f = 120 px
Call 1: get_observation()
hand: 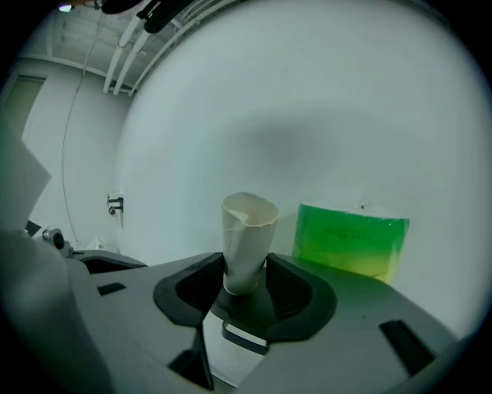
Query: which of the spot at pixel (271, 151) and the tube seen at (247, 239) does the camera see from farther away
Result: The spot at pixel (271, 151)
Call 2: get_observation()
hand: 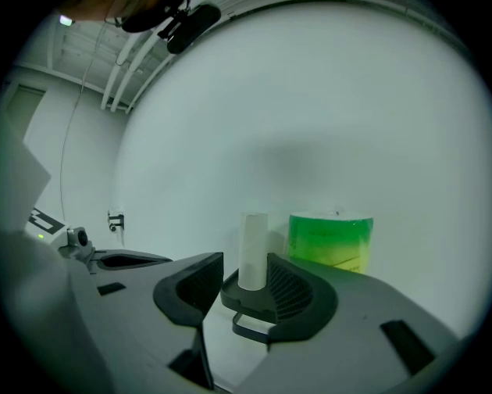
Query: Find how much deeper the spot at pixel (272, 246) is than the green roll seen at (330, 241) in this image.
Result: 103 mm
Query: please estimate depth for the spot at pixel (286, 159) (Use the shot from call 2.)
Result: 189 mm
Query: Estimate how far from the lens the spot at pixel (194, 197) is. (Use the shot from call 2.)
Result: 273 mm
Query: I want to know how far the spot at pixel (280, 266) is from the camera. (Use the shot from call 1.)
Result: 75 mm
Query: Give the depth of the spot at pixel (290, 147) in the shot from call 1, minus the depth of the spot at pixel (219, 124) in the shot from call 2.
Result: -117 mm
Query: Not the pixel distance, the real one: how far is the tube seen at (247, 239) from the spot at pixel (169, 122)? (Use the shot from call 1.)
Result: 369 mm
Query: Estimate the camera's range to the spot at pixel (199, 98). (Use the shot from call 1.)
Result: 220 mm
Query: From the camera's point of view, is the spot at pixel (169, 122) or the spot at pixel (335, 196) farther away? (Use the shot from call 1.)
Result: The spot at pixel (169, 122)
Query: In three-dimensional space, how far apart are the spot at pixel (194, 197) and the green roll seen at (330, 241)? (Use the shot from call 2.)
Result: 277 mm
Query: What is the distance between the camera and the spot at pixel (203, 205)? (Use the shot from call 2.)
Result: 258 mm
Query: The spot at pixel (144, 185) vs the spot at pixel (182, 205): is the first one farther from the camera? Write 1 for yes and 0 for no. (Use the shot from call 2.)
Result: 1
